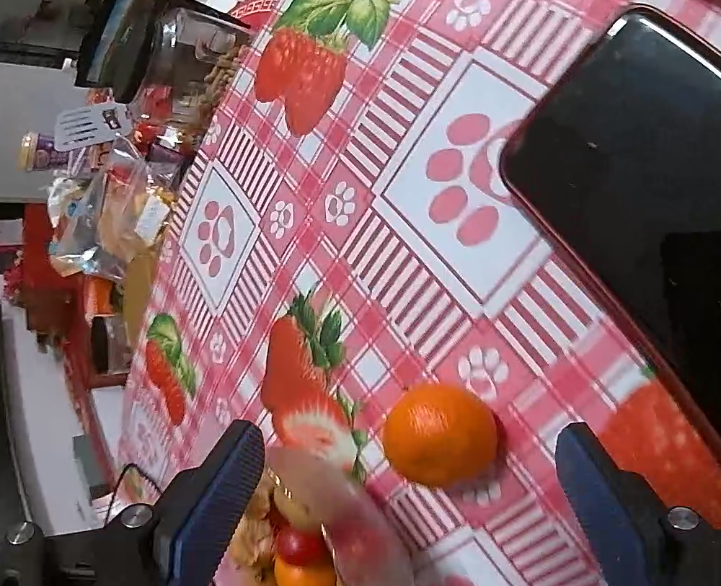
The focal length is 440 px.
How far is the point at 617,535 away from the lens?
0.206ft

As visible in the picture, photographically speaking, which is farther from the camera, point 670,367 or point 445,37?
point 445,37

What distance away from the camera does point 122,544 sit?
64 millimetres

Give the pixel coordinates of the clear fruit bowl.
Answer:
[360, 564]

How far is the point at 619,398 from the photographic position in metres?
0.114

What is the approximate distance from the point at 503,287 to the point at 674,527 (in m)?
0.097

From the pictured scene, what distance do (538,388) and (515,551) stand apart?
6.5 centimetres

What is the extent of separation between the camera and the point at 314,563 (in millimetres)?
163

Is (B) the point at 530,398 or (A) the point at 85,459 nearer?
(B) the point at 530,398

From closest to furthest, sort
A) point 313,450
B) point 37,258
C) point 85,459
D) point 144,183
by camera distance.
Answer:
1. point 313,450
2. point 144,183
3. point 85,459
4. point 37,258

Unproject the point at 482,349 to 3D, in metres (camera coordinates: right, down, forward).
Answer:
(0.042, 0.020, 0.148)

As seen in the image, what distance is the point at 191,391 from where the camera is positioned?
30.5 centimetres

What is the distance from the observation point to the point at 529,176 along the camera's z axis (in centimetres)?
12.4

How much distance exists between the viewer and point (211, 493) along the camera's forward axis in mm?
82

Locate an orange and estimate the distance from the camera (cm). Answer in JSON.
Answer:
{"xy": [440, 434], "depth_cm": 12.8}

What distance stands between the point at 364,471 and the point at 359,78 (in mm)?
178

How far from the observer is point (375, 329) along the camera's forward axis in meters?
0.183

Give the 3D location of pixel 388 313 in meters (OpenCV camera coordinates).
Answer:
(0.011, 0.008, 0.178)

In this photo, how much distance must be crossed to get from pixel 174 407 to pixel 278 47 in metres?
0.275
